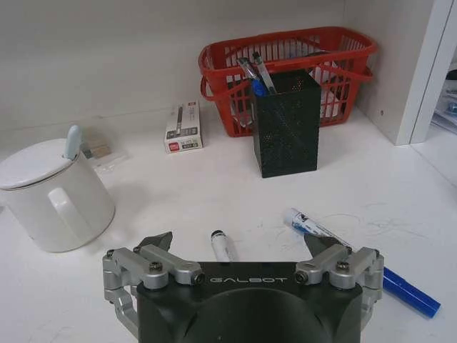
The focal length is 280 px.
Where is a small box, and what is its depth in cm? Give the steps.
Position in the image: (183, 133)
Edges: (166, 128), (199, 125)
Size in the image = sqrt((199 - 166)^2 + (128 - 125)^2) = 33 px
Physical size: about 5.5 cm
Depth = focal length * physical size / size in the image = 280 * 5.5 / 33 = 46.7 cm
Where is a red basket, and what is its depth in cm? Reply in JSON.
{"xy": [338, 69], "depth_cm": 36.1}
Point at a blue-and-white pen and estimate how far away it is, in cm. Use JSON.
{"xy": [395, 285], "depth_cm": 21.4}
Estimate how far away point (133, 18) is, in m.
0.485
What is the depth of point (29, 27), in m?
0.490
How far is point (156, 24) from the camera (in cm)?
49.2
